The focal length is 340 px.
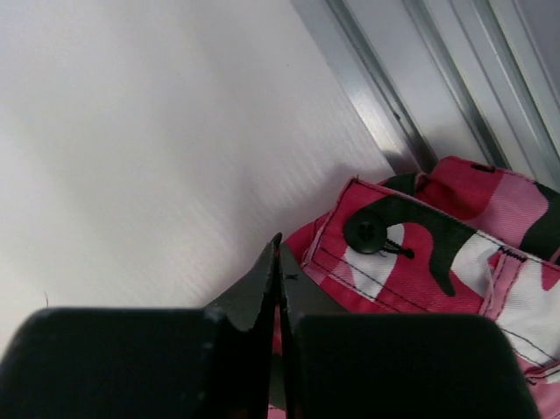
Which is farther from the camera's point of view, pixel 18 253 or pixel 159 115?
pixel 18 253

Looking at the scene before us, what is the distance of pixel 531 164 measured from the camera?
16.9cm

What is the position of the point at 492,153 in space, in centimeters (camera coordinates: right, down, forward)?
(10.6, -2.8, 16.8)

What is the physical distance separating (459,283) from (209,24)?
15.3cm

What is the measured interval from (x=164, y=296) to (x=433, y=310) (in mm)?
146

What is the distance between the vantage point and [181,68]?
15.9cm

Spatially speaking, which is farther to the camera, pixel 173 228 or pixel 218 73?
pixel 173 228

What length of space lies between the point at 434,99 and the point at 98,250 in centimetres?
19.4

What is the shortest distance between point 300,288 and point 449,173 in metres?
0.091

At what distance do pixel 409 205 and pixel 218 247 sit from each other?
0.338ft

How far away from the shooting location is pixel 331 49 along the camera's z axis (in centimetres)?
15.4

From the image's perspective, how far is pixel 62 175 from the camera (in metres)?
0.179

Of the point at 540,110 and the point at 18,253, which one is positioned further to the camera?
the point at 18,253

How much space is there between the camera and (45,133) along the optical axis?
172mm

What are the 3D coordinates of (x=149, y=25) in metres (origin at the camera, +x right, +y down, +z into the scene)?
(-0.059, -0.083, 0.153)

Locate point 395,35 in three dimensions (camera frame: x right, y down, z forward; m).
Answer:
(0.052, -0.078, 0.151)

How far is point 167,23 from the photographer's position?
0.153m

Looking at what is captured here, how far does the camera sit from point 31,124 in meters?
0.171

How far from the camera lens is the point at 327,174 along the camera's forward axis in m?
0.173

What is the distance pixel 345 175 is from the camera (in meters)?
0.173
